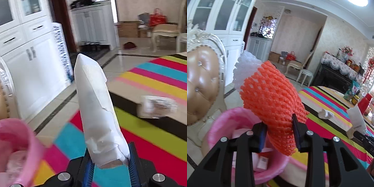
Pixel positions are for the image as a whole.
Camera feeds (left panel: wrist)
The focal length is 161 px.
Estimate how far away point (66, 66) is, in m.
2.132
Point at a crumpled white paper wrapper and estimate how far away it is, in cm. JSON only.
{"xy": [96, 112], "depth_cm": 11.0}
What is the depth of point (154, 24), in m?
3.352
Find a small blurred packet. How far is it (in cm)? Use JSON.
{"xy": [157, 106], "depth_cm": 32.3}
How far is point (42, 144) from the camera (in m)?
0.335
